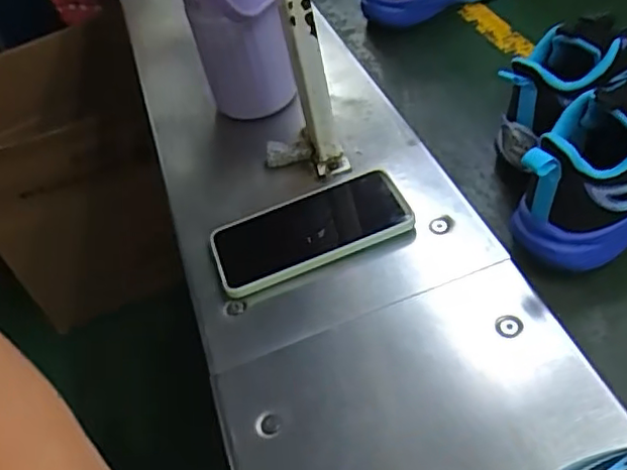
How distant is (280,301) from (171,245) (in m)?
0.813

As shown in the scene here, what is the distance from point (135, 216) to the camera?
1.220m

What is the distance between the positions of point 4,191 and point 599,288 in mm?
1000

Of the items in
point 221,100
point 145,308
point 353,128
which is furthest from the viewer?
point 145,308

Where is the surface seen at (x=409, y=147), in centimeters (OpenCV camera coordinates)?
(8.9, -8.1, 59.2)

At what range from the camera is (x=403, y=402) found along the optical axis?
1.372 feet

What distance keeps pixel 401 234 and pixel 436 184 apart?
6.8 centimetres

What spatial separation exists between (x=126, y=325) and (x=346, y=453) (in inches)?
44.11

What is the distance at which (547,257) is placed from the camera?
48.8 centimetres

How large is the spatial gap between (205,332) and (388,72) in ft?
1.310

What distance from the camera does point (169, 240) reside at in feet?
4.187

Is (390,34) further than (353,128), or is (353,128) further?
(390,34)

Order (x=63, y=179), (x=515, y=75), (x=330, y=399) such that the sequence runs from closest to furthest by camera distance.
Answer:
(x=330, y=399) → (x=515, y=75) → (x=63, y=179)

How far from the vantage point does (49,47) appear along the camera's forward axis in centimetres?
125.6

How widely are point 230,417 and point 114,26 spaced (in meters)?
0.982

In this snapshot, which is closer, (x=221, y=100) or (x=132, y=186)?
(x=221, y=100)

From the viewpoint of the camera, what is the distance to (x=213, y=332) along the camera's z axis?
49.2 centimetres

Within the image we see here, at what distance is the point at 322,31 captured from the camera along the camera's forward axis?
718 millimetres

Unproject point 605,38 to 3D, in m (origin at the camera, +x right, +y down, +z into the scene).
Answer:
(0.250, -0.168, 0.538)

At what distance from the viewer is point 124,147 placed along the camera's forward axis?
1116mm

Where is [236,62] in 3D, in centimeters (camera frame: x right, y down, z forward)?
(-7.9, -17.9, 66.2)

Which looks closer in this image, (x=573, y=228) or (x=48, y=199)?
(x=573, y=228)

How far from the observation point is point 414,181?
1.854 feet
